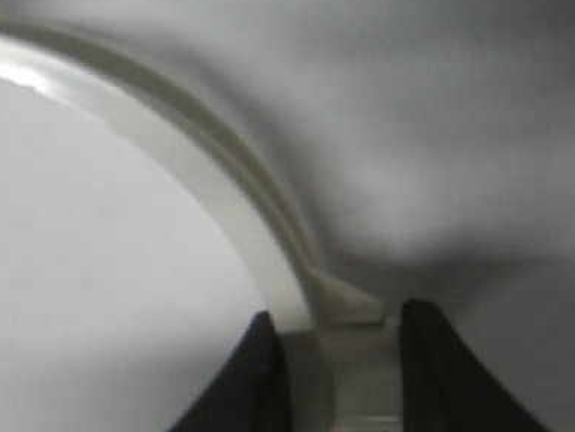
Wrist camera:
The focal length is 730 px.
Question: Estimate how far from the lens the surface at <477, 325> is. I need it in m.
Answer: about 0.130 m

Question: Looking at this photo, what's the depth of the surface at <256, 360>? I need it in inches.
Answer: about 3.8 in

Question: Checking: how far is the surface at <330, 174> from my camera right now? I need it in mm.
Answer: about 128 mm

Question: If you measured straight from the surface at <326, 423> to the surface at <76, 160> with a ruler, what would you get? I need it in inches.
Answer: about 2.5 in

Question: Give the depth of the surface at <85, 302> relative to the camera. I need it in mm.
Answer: about 140 mm

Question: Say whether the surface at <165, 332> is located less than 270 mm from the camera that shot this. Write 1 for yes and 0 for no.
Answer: 1

